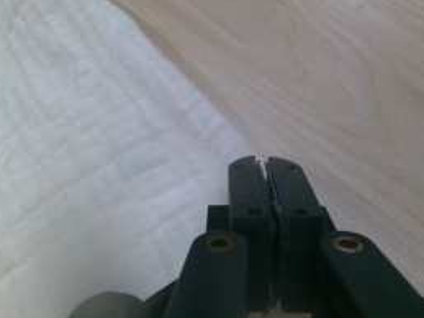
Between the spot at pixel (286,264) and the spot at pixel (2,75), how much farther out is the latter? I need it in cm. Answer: 9.3 cm
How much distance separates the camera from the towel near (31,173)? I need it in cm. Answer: 13.7 cm
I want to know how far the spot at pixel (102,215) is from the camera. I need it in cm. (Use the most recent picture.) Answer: 10.5 cm
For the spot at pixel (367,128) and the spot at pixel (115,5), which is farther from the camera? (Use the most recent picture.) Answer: the spot at pixel (115,5)
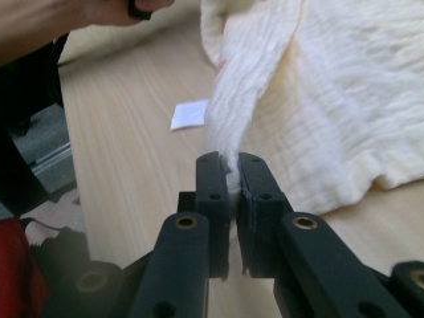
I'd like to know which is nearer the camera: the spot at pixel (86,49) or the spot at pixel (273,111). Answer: the spot at pixel (273,111)
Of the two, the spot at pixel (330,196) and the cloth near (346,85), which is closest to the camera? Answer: the spot at pixel (330,196)
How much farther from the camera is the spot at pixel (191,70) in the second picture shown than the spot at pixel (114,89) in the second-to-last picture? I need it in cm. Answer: 11.2 cm
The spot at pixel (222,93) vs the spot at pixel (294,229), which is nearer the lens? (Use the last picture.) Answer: the spot at pixel (294,229)
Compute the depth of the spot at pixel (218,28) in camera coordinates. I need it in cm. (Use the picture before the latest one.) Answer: 15.6 cm
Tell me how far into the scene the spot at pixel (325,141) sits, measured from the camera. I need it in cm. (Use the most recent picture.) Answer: 16.4 cm
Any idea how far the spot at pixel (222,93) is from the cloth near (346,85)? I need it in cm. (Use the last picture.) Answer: 8.0 cm
